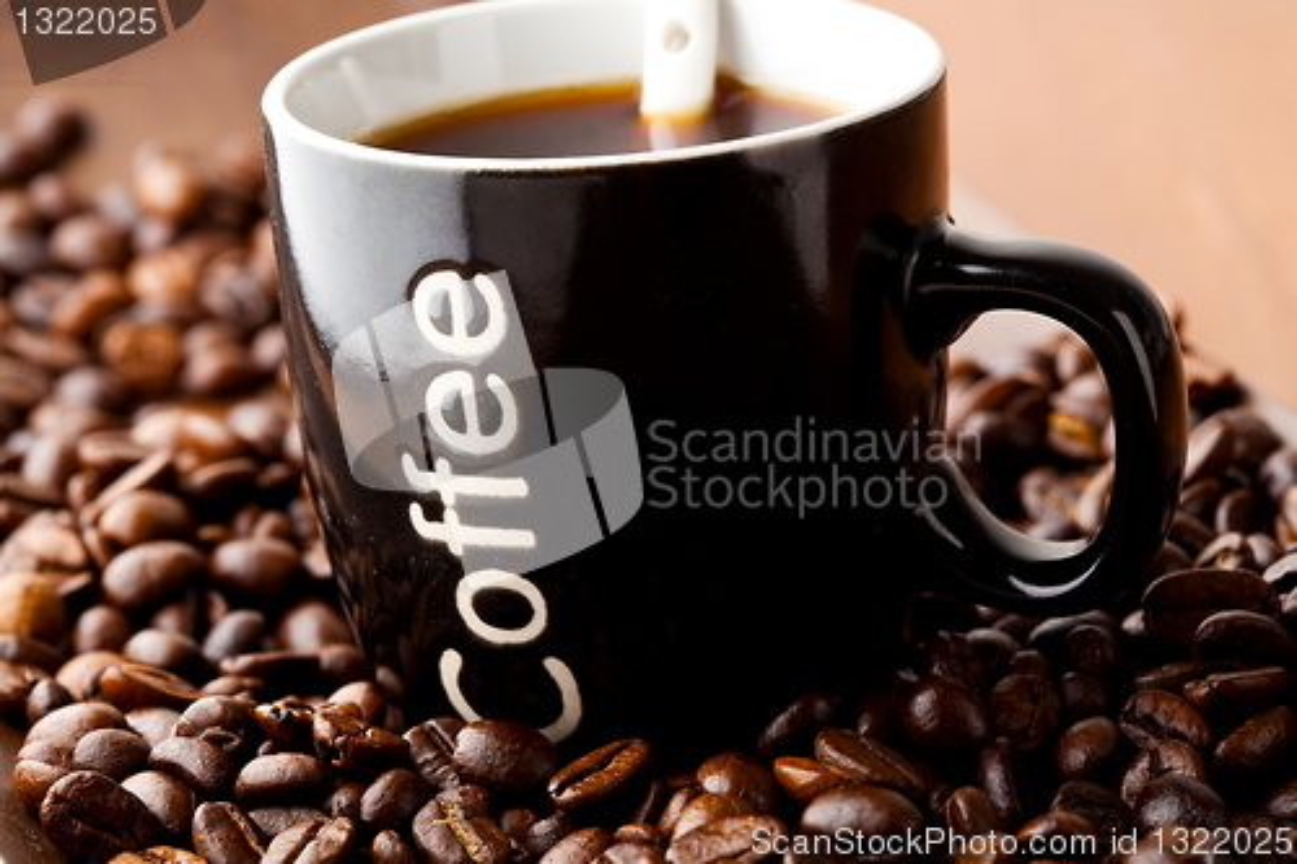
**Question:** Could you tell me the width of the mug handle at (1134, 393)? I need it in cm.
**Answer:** ~2.4 centimetres

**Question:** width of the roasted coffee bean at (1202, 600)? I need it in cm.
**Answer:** ~0.7 centimetres

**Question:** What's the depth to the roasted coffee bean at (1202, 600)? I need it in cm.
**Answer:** ~20.5 centimetres

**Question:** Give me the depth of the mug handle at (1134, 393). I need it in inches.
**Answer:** ~7.2 inches

